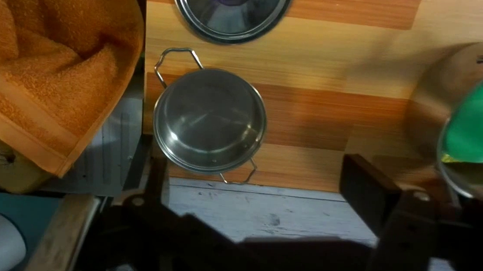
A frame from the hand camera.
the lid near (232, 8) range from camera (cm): 25.8
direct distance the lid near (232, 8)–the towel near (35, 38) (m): 0.198
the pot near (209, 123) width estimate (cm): 10.2
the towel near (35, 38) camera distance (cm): 31.6
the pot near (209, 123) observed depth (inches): 11.8
